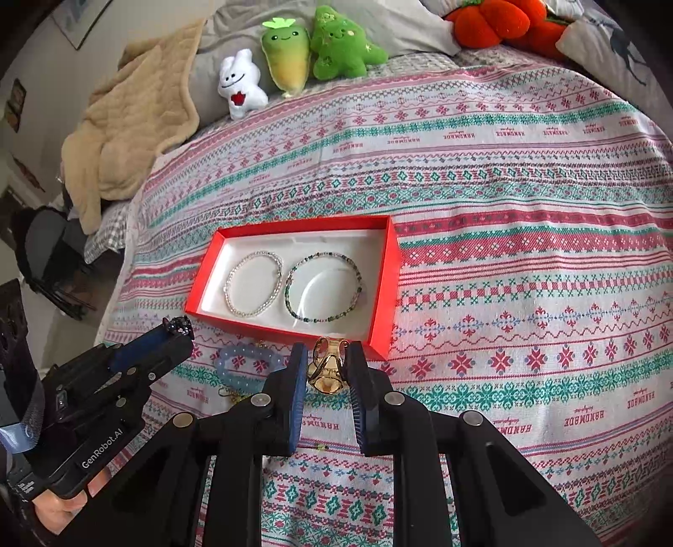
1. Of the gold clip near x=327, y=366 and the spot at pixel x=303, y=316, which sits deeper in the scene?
spot at pixel x=303, y=316
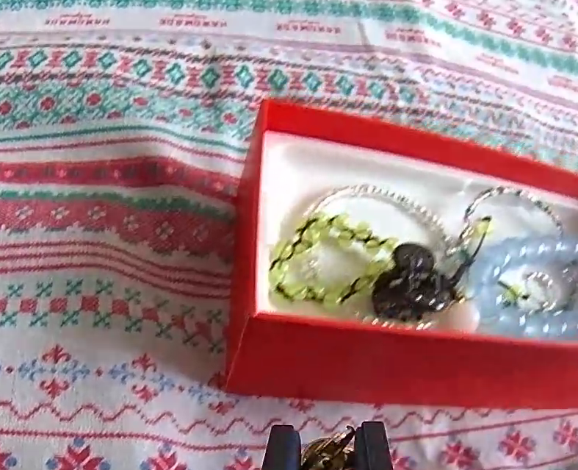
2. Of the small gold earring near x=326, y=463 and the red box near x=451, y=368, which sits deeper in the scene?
red box
